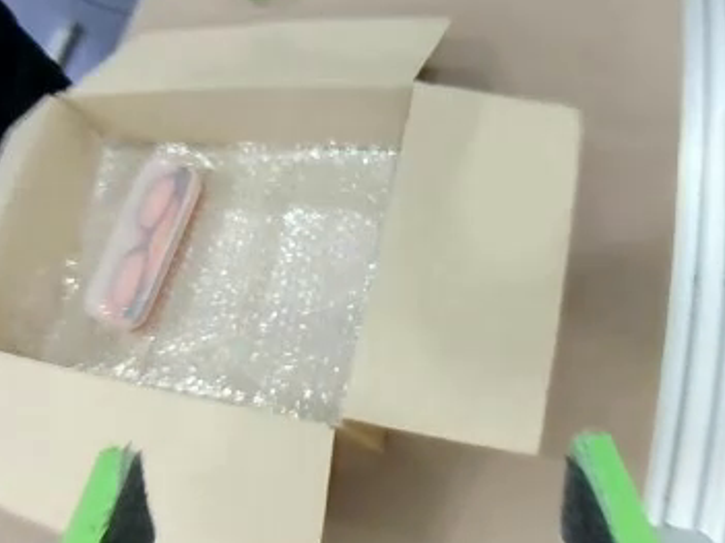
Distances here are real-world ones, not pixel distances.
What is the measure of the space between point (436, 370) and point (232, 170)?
314mm

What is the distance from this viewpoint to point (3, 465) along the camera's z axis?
55.6 cm

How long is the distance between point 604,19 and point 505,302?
0.32 m

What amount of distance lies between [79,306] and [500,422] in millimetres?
420

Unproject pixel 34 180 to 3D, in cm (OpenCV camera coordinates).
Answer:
(-30.1, -8.2, 63.9)

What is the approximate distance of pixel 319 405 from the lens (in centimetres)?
54.9

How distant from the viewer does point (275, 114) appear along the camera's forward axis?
0.61 meters

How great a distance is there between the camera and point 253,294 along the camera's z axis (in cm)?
61.6

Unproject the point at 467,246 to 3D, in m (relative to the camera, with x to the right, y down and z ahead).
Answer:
(0.068, -0.016, 0.478)

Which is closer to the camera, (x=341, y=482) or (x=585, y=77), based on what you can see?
(x=341, y=482)

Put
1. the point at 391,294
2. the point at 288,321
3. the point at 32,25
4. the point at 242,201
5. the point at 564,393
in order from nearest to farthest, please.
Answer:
the point at 391,294 → the point at 564,393 → the point at 288,321 → the point at 242,201 → the point at 32,25

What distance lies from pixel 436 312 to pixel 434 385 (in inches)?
1.81

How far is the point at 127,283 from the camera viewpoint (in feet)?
2.07

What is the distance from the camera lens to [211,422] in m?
0.48

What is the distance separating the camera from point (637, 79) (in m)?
0.59

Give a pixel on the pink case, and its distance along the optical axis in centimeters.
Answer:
(145, 240), 64.4 centimeters

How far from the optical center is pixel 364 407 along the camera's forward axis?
0.45 metres

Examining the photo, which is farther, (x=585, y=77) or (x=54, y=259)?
(x=54, y=259)
